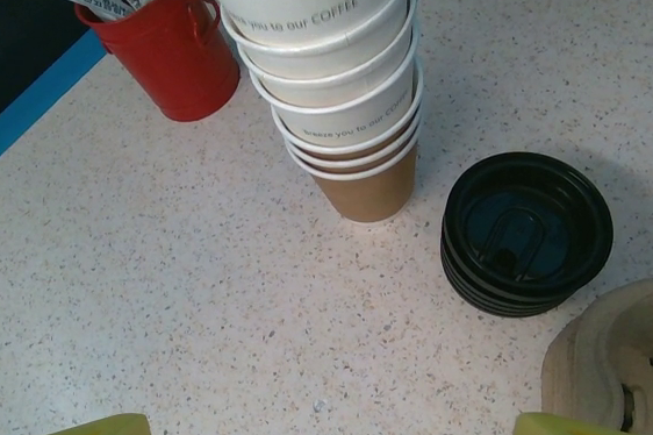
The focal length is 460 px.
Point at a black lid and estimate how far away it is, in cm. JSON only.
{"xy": [526, 237], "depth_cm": 26.7}
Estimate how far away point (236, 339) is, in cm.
34.4
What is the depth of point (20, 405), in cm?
36.9
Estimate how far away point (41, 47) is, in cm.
53.9
